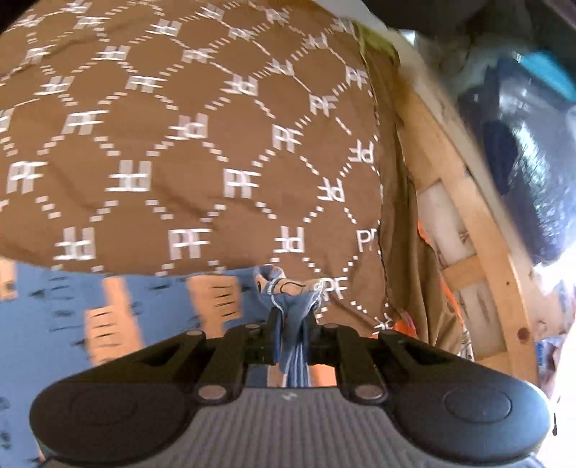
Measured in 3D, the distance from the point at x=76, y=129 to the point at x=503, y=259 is 0.57 m.
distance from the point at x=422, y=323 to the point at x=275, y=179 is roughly 0.22 m
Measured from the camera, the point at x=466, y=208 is 0.37 m away.
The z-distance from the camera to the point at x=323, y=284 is 0.27 m.
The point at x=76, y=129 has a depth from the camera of 0.15 m.
